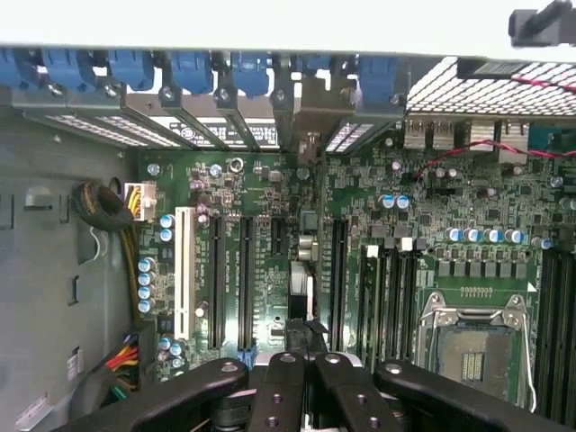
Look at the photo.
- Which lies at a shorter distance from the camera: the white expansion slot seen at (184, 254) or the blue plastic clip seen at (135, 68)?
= blue plastic clip
